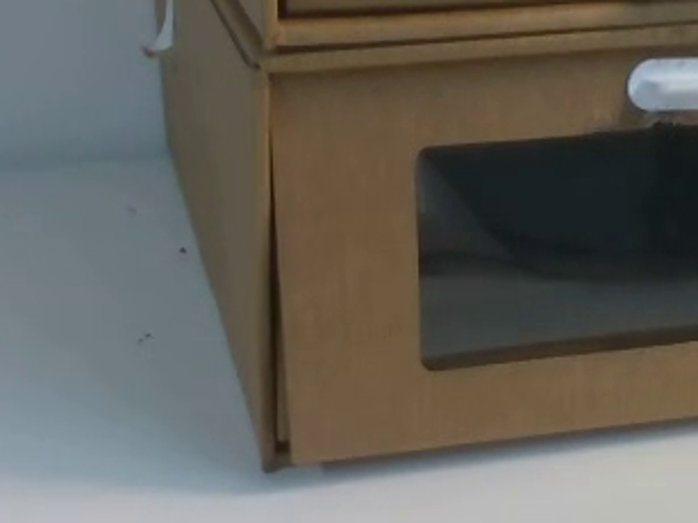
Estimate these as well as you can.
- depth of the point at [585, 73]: 38.7 cm
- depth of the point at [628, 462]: 42.8 cm
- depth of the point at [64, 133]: 65.0 cm
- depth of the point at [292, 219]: 38.5 cm
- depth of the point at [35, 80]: 63.7 cm
